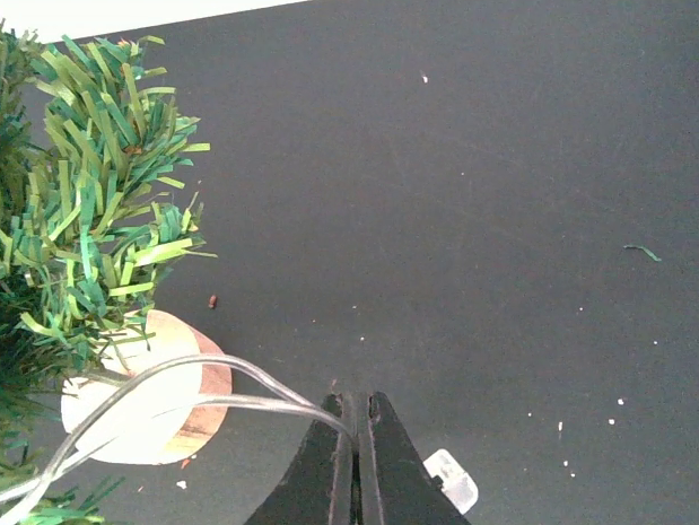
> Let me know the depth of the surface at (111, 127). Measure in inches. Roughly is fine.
5 in
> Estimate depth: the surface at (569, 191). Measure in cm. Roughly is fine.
34 cm
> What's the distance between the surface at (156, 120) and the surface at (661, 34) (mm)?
458 mm
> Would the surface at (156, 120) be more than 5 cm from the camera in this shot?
yes
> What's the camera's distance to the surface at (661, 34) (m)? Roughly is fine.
0.39 m
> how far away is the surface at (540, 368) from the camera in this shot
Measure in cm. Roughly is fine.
29 cm
